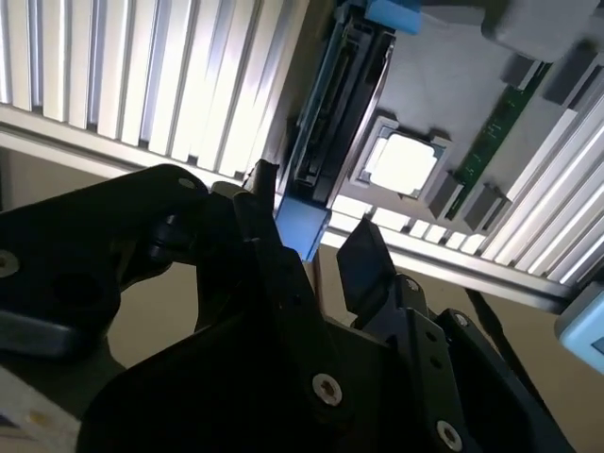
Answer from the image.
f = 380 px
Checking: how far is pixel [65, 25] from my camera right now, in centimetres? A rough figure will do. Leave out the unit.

25

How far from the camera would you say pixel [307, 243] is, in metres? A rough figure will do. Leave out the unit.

0.16

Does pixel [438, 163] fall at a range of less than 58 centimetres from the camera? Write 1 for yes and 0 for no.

1

